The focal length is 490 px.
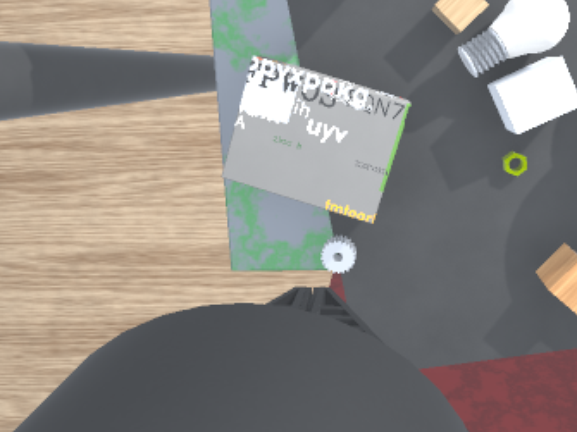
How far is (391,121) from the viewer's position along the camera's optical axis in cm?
32.4

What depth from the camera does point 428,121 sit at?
0.357 meters

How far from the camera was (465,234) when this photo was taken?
1.240 ft

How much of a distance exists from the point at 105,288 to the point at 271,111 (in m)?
1.272

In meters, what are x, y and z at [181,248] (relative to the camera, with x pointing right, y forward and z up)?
(-0.279, 1.406, -0.077)

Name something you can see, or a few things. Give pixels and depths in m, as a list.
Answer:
- box [314,138]: 0.338 m
- block [534,95]: 0.306 m
- cube [460,6]: 0.304 m
- bulb [519,30]: 0.290 m
- gear [341,259]: 0.393 m
- nut [519,169]: 0.347 m

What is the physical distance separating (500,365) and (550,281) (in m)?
0.512

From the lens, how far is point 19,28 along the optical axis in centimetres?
130.8

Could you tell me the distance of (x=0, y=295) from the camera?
155.6 cm

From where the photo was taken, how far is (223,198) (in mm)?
1339

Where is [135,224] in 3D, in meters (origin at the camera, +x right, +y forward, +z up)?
(-0.403, 1.411, -0.011)

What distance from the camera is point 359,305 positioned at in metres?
0.414

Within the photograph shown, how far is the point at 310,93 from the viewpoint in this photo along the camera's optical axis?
32.9cm
